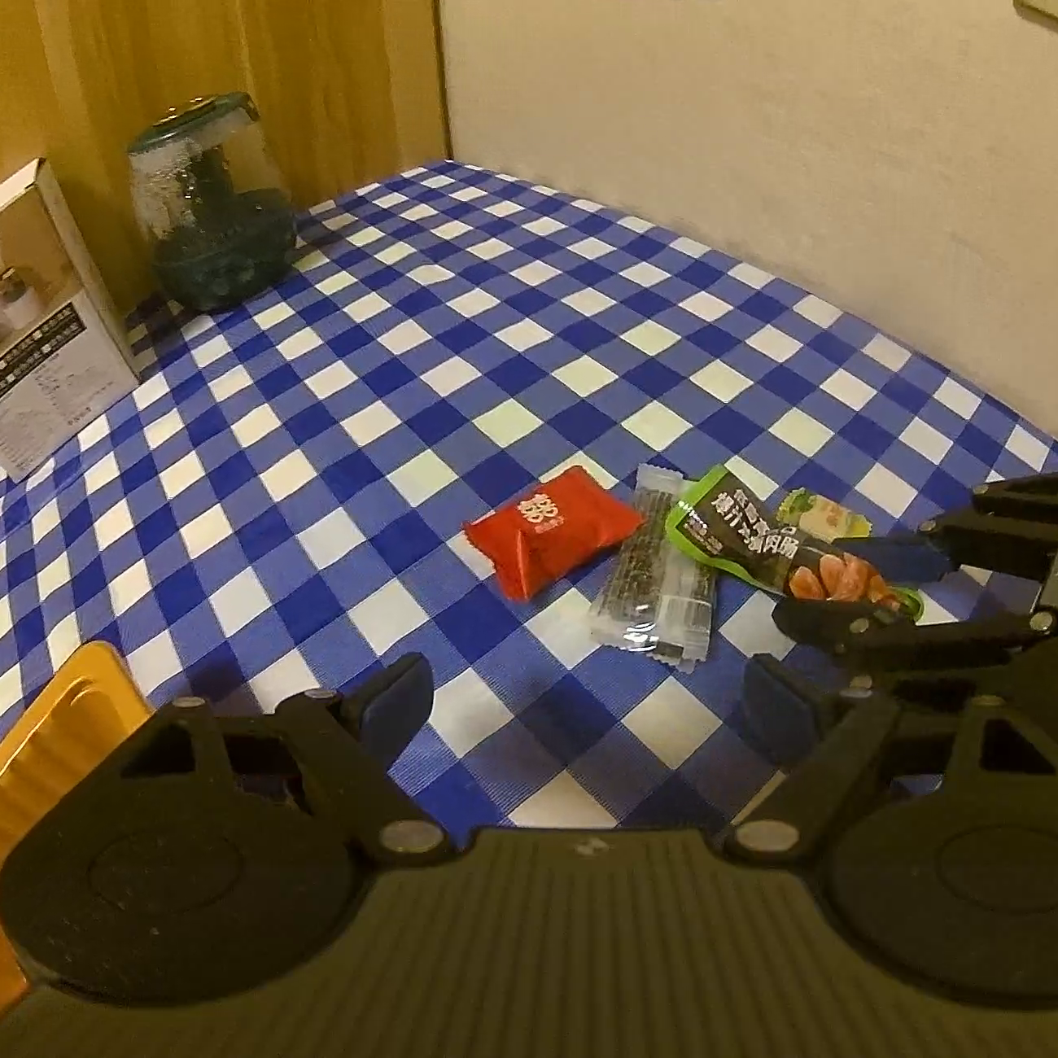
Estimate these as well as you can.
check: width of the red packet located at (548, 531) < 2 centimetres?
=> No.
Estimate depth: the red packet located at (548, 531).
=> ~24.1 centimetres.
